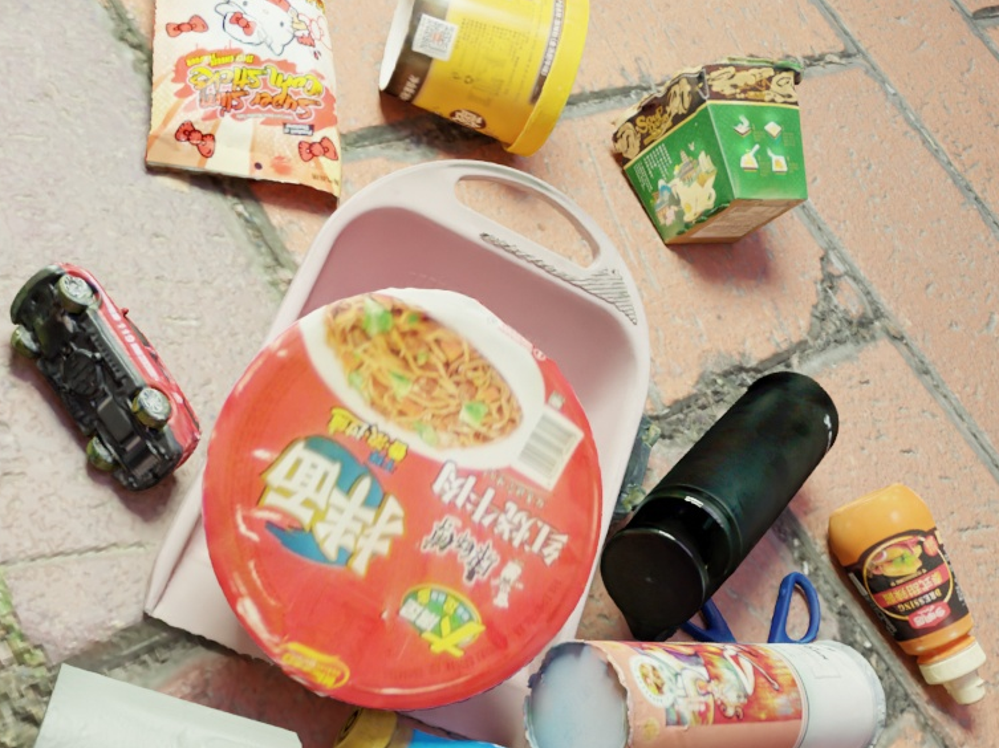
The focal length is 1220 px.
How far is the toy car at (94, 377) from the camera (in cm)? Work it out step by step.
Opposite edges: (36, 272), (169, 475)
True span across the view: about 12.1 cm
Span in pixels = sqrt((169 - 36)^2 + (475 - 272)^2) = 243 px
Depth = focal length * true span / span in pixels = 1220 * 12.1 / 243 = 60.7 cm
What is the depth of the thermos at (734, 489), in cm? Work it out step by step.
Opposite edges: (826, 392), (621, 614)
True span across the view: about 18.3 cm
Span in pixels = sqrt((826 - 621)^2 + (614 - 392)^2) = 302 px
Depth = focal length * true span / span in pixels = 1220 * 18.3 / 302 = 73.9 cm
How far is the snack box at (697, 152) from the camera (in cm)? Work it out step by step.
Opposite edges: (612, 152), (803, 152)
True span across the view: about 14.3 cm
Span in pixels = 803 - 612 = 191 px
Depth = focal length * true span / span in pixels = 1220 * 14.3 / 191 = 91.3 cm
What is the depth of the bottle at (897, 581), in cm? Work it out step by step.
Opposite edges: (875, 490), (960, 705)
True span across the view: about 15.2 cm
Span in pixels = sqrt((960 - 875)^2 + (705 - 490)^2) = 231 px
Depth = focal length * true span / span in pixels = 1220 * 15.2 / 231 = 80.3 cm
